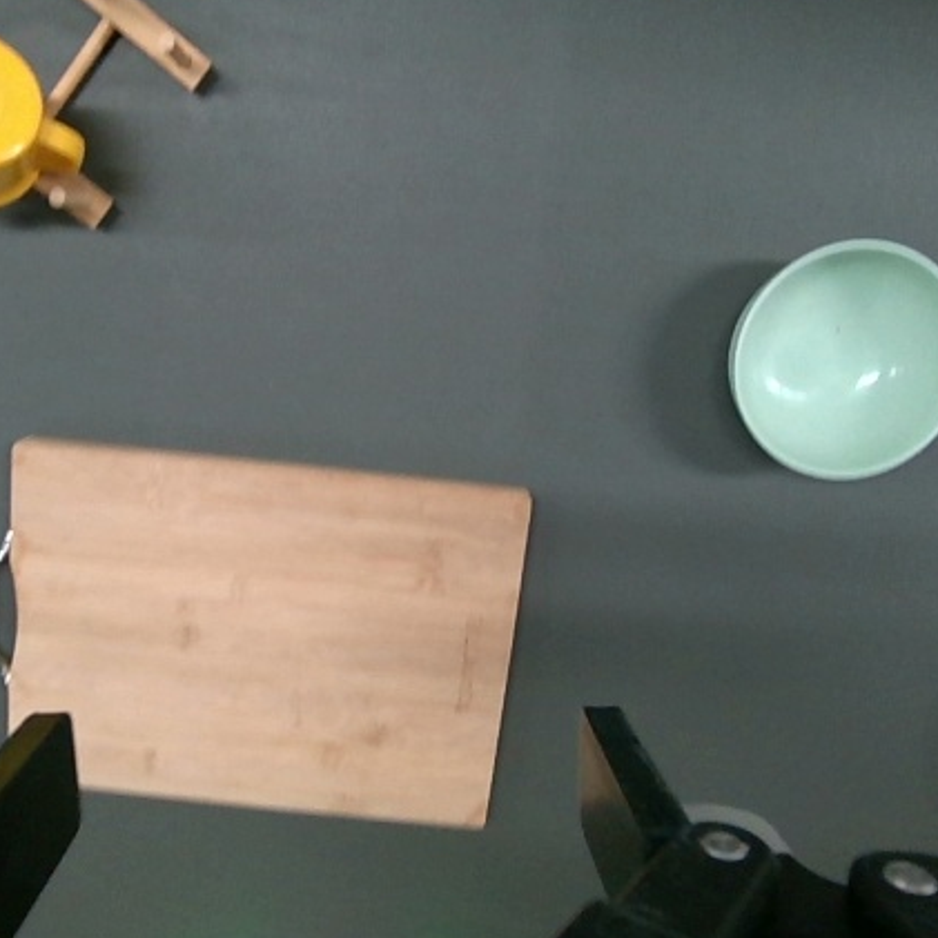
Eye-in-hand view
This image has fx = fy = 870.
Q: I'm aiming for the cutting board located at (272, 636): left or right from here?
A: left
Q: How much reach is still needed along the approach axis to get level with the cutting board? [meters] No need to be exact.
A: 0.40
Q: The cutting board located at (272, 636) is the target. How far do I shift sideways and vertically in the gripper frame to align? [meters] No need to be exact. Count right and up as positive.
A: [-0.06, -0.10]
